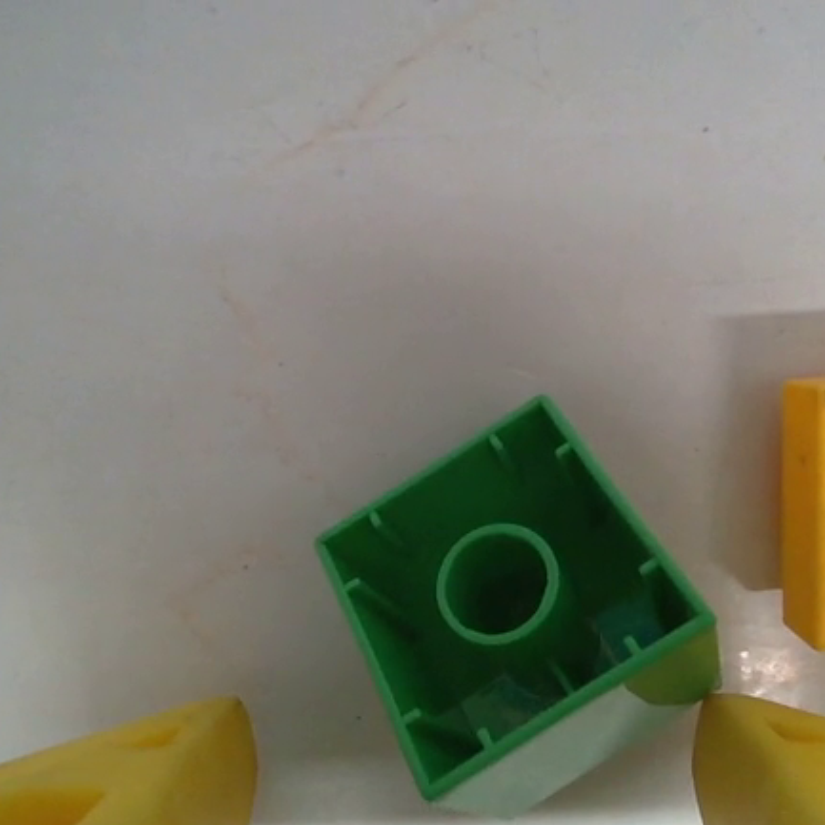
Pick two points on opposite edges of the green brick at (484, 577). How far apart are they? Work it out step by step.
Real size ≈ 4.1 cm
Edges: (419, 475), (601, 758)
Size in the image = √((601 - 419)² + (758 - 475)²) = 336 px
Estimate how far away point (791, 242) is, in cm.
9.1
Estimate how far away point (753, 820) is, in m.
0.076
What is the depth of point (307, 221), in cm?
8.8
